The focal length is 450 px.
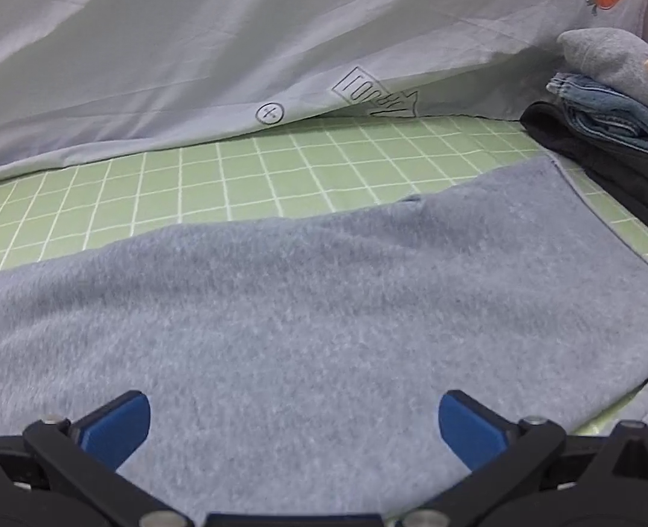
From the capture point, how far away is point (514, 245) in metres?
0.290

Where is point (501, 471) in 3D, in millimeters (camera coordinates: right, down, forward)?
(31, 36, 68)

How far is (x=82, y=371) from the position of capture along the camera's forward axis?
201 mm

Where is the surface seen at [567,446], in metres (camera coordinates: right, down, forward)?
(0.051, 0.037, 0.078)

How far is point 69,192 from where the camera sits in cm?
37.3

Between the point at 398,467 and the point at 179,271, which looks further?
the point at 179,271

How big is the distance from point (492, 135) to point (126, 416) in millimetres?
467

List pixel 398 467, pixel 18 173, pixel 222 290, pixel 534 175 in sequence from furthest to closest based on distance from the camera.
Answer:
pixel 18 173, pixel 534 175, pixel 222 290, pixel 398 467

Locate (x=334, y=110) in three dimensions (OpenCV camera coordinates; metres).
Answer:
(0.013, -0.169, 0.479)

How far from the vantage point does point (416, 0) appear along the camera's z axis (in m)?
0.399

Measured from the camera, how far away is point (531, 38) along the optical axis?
42.6 cm

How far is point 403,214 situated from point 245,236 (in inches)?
3.98

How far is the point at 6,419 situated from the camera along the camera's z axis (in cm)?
17.7

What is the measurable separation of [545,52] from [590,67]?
0.442 ft

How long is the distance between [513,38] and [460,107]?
0.109 metres

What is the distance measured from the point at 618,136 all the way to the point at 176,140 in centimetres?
42.8

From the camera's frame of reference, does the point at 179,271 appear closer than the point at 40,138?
Yes

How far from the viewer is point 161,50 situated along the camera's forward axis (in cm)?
40.4

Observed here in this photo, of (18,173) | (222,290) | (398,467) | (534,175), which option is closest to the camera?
(398,467)

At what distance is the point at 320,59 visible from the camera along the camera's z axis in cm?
43.1

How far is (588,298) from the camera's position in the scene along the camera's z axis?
252mm

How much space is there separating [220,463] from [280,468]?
0.084 ft

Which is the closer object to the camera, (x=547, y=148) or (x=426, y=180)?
(x=426, y=180)
